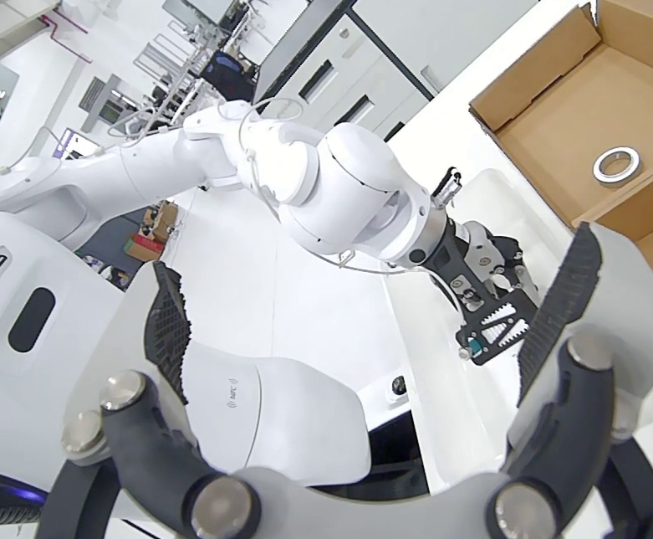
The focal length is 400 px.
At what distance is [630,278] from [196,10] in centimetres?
597.8

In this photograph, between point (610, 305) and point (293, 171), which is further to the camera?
point (293, 171)

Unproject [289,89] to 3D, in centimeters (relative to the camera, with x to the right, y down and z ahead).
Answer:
(-10.9, -45.4, 100.5)

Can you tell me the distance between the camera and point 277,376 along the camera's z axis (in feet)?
1.909

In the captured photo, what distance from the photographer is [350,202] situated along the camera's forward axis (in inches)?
12.49

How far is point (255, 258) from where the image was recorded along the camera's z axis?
3.415m

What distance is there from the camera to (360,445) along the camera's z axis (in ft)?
1.959

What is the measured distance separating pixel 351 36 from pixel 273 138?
72.4cm

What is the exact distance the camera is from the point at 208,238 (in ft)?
15.095

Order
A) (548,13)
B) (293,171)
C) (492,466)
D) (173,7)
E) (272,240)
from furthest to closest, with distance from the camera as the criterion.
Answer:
1. (173,7)
2. (272,240)
3. (548,13)
4. (492,466)
5. (293,171)

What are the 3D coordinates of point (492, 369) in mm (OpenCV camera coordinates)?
(186, 118, 455)

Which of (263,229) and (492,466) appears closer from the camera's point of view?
(492,466)

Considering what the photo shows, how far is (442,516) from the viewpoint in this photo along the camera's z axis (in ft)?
0.188

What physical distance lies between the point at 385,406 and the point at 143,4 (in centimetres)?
609.7

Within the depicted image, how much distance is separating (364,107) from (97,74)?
6.009 m

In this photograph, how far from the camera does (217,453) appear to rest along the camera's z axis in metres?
0.481

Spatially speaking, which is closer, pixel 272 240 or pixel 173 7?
pixel 272 240

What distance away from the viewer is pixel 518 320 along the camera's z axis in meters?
0.302

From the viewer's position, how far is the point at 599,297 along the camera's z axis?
2.93 inches

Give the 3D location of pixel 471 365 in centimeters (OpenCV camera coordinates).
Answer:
(17.0, 11.9, 48.1)

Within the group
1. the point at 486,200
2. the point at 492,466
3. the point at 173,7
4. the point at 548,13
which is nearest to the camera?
the point at 492,466

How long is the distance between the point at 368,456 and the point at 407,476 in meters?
0.387

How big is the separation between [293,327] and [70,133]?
4.901m
